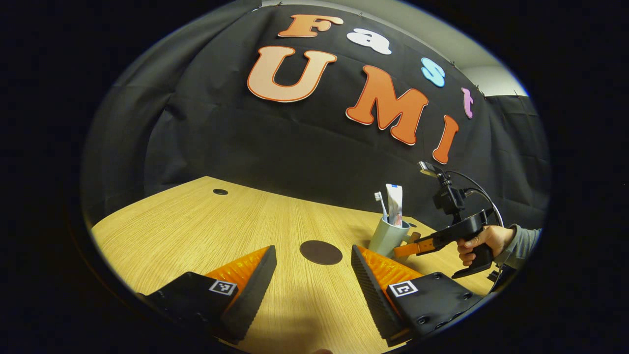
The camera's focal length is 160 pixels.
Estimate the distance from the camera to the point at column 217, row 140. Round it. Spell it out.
fifty-four centimetres
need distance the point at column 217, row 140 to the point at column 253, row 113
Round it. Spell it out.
twenty centimetres
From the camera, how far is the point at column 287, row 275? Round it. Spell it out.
twenty-three centimetres
